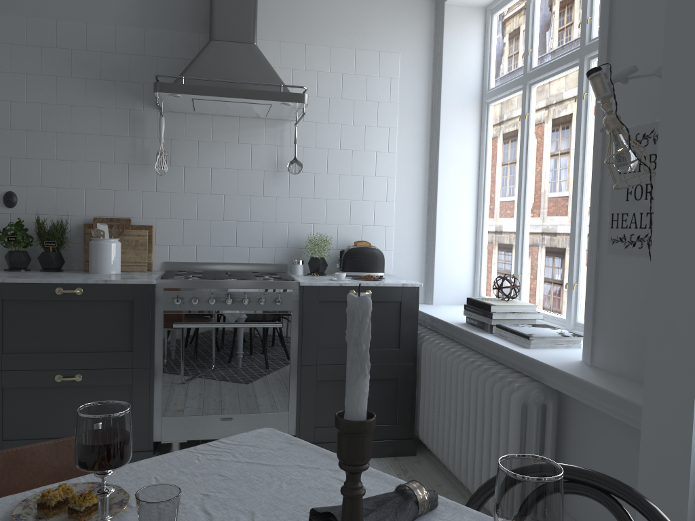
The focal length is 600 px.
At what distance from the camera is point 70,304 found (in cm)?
314

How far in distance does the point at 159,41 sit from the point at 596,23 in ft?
8.27

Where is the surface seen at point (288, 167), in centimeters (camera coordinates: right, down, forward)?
(-38, -60, 387)

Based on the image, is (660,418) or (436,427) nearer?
(660,418)

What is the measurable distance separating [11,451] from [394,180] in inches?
122

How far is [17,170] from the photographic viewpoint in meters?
3.60

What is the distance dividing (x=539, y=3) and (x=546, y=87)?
51 cm

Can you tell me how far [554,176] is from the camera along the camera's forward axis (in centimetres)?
330

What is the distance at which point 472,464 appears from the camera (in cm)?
287

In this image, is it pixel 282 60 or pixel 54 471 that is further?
pixel 282 60

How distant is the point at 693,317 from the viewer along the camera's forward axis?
1595 mm

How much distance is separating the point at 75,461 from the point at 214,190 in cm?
308

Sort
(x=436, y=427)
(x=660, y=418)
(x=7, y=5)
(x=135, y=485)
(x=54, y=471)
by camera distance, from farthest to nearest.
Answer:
(x=7, y=5) > (x=436, y=427) > (x=660, y=418) > (x=54, y=471) > (x=135, y=485)

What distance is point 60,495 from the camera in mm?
1030

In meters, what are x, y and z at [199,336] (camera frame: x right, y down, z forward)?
(-0.81, 0.42, 3.29)

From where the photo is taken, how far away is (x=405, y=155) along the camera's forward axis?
13.5 ft

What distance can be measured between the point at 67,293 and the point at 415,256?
2.20 metres

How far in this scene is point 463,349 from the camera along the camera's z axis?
318cm

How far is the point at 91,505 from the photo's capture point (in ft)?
3.34

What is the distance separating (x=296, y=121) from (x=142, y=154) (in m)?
0.98

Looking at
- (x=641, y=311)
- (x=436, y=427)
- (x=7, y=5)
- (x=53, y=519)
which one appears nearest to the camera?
(x=53, y=519)

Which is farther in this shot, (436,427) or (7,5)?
(7,5)

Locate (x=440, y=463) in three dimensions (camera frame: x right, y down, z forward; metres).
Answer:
(0.54, 1.18, 3.48)
